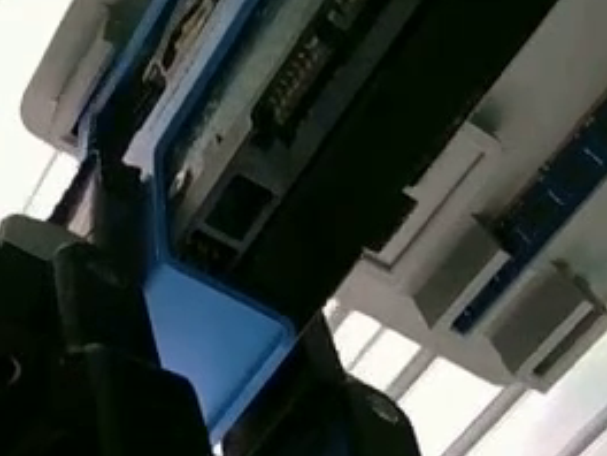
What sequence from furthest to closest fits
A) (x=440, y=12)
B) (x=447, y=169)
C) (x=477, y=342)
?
(x=477, y=342) → (x=447, y=169) → (x=440, y=12)

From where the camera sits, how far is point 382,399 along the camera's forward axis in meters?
0.130

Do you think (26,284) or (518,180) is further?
(518,180)

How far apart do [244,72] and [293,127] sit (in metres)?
0.016

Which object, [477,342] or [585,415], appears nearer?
[477,342]

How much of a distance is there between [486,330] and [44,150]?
6.61 inches

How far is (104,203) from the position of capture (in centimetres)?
13.9

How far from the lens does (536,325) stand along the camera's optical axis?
0.327 meters

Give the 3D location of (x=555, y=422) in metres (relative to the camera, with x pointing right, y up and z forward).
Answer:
(0.097, -0.077, 0.376)

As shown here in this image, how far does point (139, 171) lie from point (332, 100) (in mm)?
47

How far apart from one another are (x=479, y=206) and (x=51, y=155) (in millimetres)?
143

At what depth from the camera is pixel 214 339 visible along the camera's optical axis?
4.78 inches

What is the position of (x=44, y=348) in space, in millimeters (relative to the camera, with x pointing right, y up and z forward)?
(-31, -14, 106)

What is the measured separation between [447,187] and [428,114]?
0.196 metres

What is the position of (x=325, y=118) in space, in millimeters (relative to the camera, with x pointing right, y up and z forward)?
(2, 13, 115)

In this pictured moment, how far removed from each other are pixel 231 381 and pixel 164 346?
0.011 m

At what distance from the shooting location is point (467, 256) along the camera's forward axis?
31.4 cm

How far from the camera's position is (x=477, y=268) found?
30.8 centimetres

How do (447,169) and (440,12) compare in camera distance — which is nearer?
(440,12)

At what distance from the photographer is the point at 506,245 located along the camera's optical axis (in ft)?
1.027

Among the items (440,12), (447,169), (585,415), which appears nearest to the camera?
(440,12)

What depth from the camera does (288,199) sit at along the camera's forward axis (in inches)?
4.59

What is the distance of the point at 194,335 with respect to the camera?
0.121 metres
